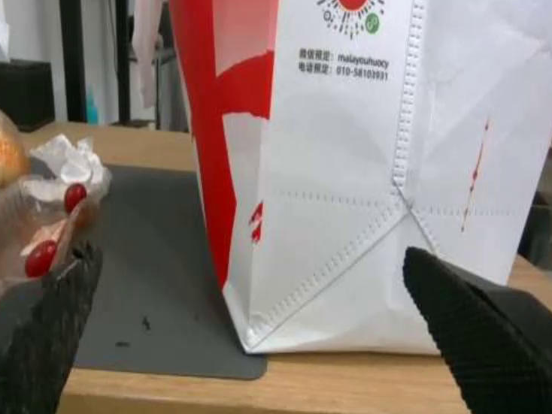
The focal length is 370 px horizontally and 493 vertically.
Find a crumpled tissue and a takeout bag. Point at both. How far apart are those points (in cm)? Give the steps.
Crumpled tissue: pixel (68, 161), depth: about 50.3 cm
Takeout bag: pixel (382, 161), depth: about 24.7 cm
Offset across the image: about 32.6 cm
Depth offset = 50.3 - 24.7 = 25.6 cm
Total distance = sqrt(offset across the image^2 + depth offset^2) = sqrt(32.6^2 + 25.6^2) = 41.5 cm
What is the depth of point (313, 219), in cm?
25.7
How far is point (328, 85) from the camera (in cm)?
23.6
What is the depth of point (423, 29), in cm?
23.2
